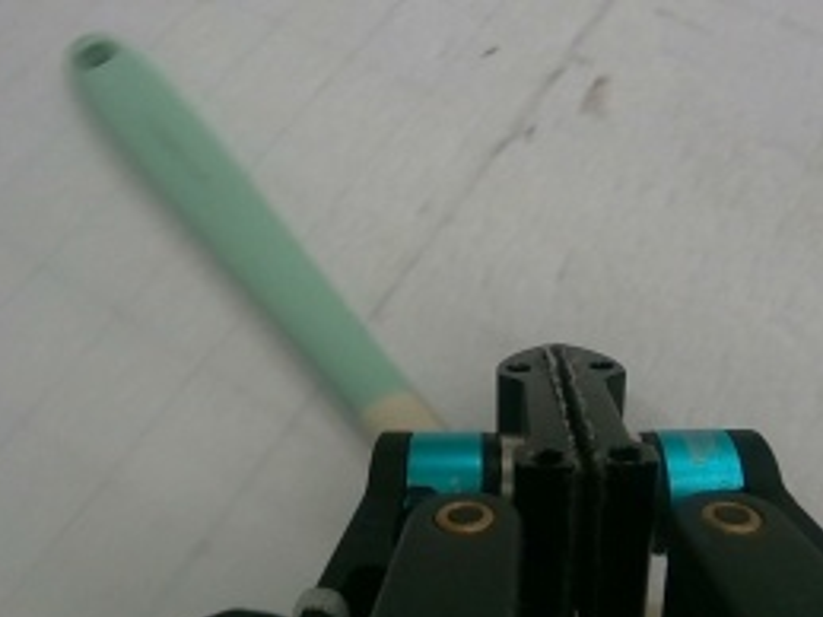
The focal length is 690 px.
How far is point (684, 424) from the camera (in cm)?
11.4
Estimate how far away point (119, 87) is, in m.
0.143
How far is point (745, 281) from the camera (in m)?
0.124
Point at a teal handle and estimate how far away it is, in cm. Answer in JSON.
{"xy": [163, 135], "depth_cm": 13.8}
